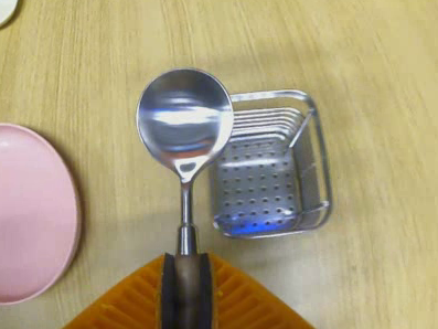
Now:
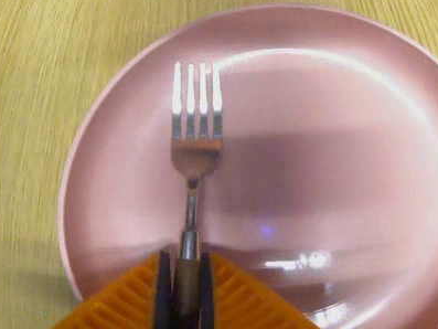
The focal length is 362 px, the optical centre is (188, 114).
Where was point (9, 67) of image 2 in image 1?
out of view
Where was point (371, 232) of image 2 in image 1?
[35, 233]
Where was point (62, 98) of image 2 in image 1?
out of view
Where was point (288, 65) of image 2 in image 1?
[0, 152]
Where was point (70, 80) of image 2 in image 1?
out of view
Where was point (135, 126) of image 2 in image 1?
out of view
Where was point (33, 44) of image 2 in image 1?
out of view
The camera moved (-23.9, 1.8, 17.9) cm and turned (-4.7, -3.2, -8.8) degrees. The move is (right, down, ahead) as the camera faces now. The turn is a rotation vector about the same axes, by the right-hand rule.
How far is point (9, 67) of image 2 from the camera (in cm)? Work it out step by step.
Same point in image 1: out of view, so can't triangulate
Depth ≈ 23.0 cm
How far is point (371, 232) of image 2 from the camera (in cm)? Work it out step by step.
Same point in image 1: (35, 233)
Lens distortion: too large to triangulate
Depth ≈ 15.4 cm
